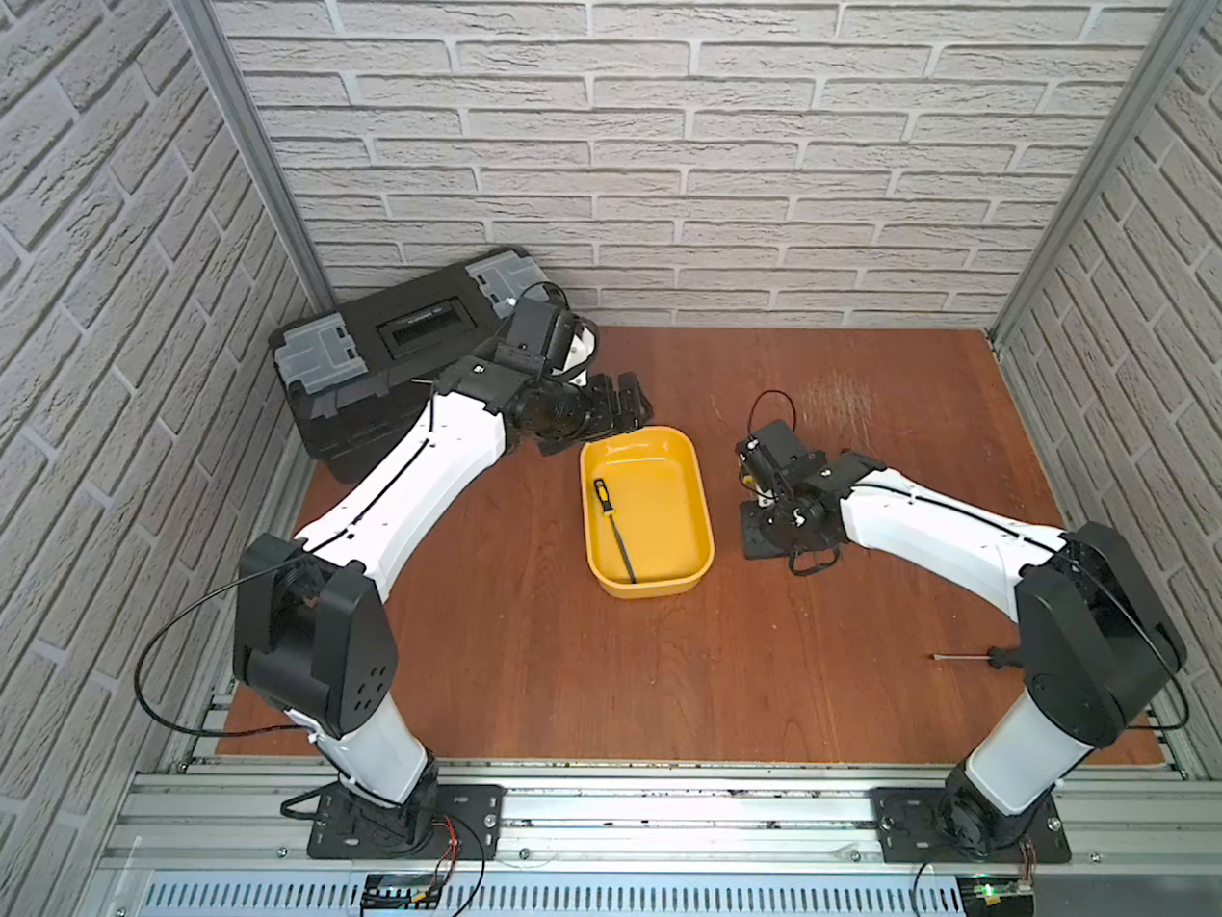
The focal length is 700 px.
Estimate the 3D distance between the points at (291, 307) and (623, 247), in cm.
54.4
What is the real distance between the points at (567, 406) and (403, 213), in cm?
56.4
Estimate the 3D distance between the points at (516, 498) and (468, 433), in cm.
47.6
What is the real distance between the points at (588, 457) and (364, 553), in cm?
54.2
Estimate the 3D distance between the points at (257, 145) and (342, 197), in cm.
13.6
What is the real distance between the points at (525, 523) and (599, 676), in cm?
24.1
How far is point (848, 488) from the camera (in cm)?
63.8
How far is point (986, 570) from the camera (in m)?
0.52
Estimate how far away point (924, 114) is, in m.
0.97
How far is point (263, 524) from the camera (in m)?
1.04
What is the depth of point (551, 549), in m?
0.97
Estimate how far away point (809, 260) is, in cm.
116.3
